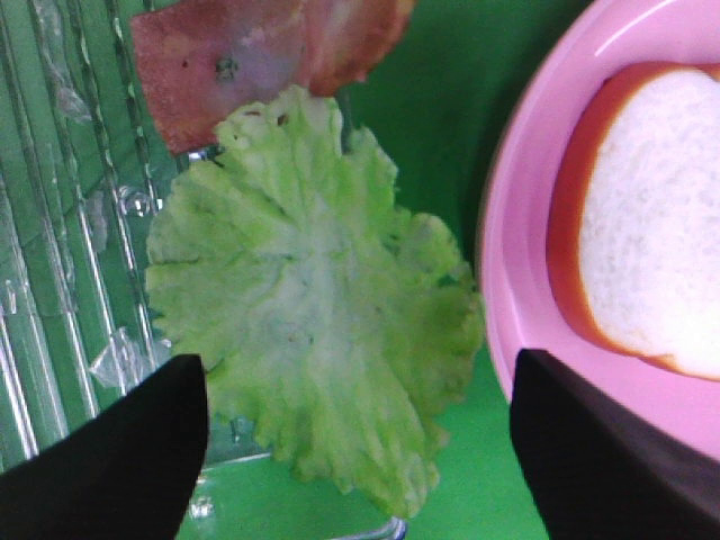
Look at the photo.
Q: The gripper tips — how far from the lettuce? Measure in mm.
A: 47 mm
